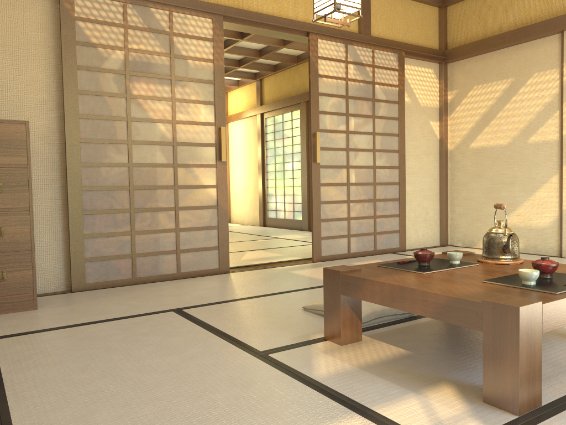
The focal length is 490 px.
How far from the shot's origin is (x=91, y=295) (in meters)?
3.52

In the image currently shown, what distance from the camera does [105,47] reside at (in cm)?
376

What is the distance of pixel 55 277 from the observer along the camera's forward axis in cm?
371

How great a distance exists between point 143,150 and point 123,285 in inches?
42.9

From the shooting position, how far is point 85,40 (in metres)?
3.68

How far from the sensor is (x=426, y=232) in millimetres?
5962

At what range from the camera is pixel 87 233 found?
3731 mm

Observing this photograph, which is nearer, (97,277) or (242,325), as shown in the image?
(242,325)

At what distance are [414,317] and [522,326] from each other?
121 cm

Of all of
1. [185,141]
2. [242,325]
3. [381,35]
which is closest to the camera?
[242,325]

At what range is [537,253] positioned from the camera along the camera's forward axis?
5165 mm

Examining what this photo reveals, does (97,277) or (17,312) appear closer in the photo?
(17,312)

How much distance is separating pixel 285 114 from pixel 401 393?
7690mm

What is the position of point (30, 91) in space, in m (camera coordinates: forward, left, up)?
(3.58, 1.84, 0.88)

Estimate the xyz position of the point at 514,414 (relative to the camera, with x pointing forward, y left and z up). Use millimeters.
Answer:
(1562, -737, -644)

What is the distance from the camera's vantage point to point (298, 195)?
346 inches

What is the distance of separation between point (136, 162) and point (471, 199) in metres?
3.90

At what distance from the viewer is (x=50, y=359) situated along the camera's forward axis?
2.17 m

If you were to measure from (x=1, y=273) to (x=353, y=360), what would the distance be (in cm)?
224

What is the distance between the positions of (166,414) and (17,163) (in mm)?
2128

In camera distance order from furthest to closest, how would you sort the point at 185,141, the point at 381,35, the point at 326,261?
the point at 381,35
the point at 326,261
the point at 185,141

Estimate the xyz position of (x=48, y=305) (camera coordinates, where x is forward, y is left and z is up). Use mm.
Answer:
(3234, 1544, -611)

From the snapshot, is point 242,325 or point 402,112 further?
point 402,112
